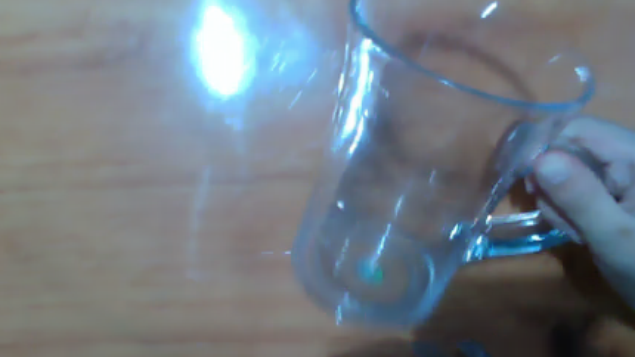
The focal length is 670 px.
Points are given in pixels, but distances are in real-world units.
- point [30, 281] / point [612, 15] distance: 32.5 cm
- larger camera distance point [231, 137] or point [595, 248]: Point [231, 137]
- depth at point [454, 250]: 34.3 cm
